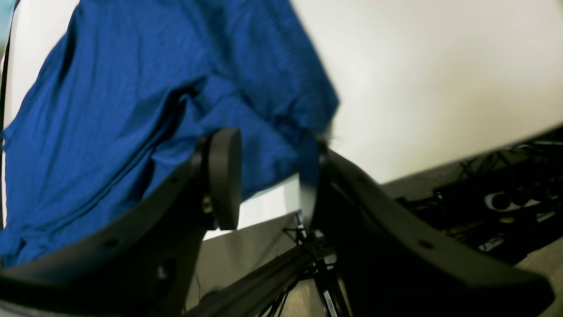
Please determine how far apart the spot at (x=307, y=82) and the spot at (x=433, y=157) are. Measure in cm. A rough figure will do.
~8 cm

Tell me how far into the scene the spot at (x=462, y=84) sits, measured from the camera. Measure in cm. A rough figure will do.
~12 cm

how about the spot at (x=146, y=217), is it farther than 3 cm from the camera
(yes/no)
yes

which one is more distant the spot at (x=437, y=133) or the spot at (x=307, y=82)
the spot at (x=307, y=82)

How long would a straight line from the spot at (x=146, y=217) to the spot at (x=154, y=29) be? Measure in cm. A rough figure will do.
~23 cm

